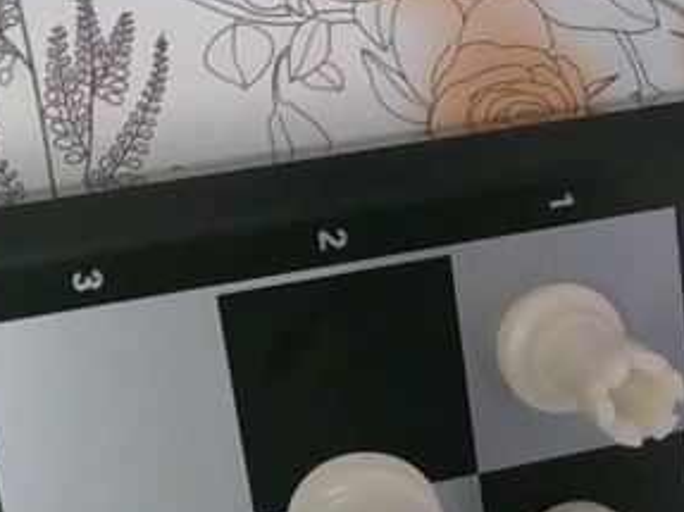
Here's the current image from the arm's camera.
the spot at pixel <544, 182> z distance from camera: 14cm
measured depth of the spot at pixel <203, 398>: 14cm
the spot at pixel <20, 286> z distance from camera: 13cm
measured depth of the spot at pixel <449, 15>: 15cm
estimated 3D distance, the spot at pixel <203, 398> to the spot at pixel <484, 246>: 4cm
